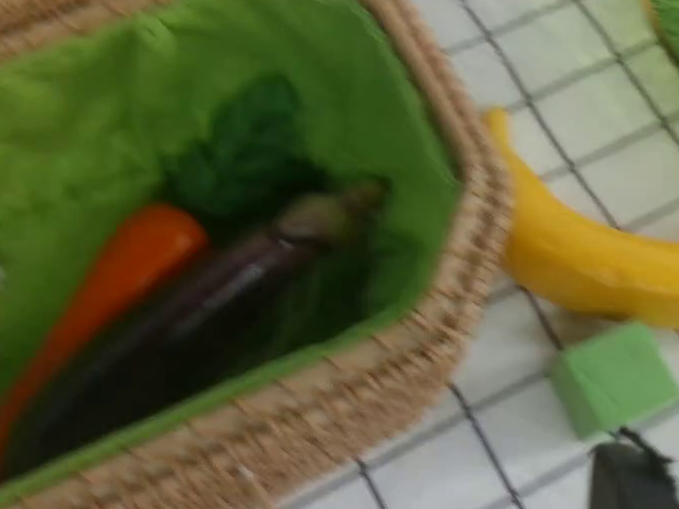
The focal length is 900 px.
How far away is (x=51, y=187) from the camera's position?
1.081ft

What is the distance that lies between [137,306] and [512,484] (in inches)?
6.34

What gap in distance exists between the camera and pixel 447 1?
441 millimetres

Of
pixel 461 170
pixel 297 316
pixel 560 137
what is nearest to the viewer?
pixel 461 170

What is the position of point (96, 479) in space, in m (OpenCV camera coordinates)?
(-0.066, 0.061, 0.248)

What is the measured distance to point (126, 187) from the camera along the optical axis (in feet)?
1.138

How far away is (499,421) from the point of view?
0.365 meters

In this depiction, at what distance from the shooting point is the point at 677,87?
0.419 meters

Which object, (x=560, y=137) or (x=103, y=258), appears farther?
(x=560, y=137)

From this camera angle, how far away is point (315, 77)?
0.321 meters

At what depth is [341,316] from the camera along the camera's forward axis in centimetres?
33.4

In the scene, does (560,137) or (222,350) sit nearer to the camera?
(222,350)

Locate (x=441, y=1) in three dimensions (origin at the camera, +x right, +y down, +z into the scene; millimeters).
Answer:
(49, -122, 441)

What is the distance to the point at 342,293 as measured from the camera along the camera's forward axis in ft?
1.108

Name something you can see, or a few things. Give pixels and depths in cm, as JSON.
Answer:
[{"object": "dark purple eggplant", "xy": [187, 340], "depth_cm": 31.3}, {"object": "red-orange pepper", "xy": [117, 273], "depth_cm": 33.7}]

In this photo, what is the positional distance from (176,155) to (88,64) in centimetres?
5.1

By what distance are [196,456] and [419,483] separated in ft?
0.442

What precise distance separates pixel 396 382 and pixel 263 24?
132 mm
